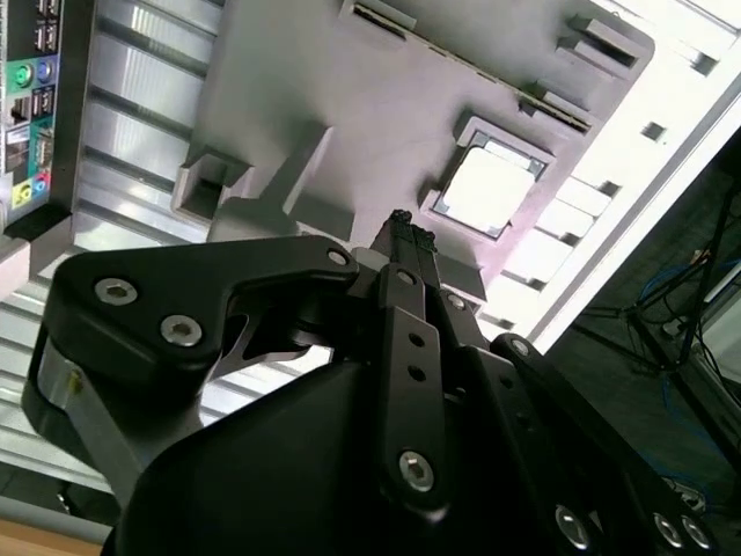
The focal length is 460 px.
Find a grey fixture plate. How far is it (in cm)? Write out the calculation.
Pixel: (294, 64)
Opposite edges: (215, 51), (581, 154)
Span in the image = sqrt((581 - 215)**2 + (154 - 51)**2) = 380 px
Real span ~ 21.9 cm
Depth = focal length * real span / span in the image = 460 * 21.9 / 380 = 26.5 cm
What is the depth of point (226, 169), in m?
0.277
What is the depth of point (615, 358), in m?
1.397
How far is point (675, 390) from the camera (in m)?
1.463
